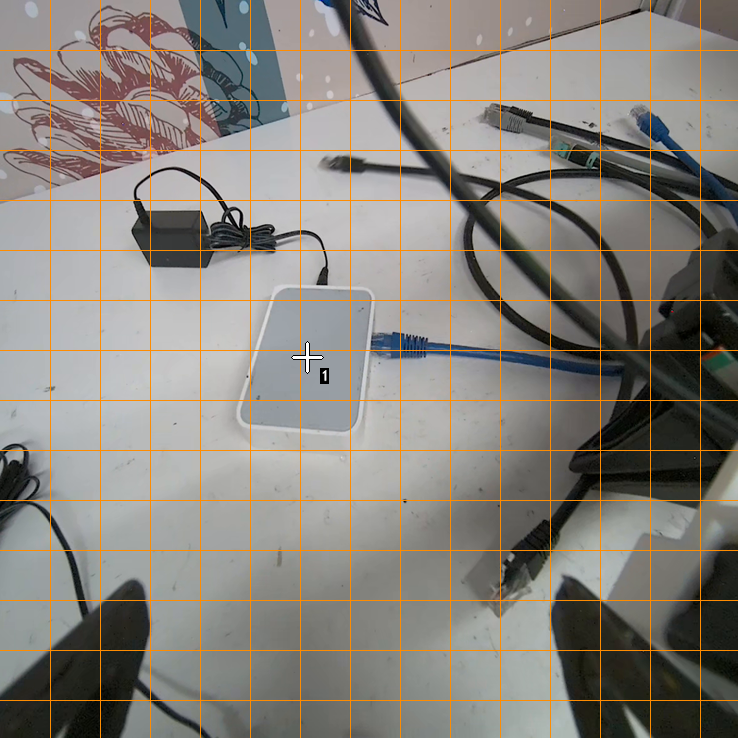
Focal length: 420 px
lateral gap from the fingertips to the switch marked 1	Left 0.02 m
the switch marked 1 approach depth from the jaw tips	0.16 m
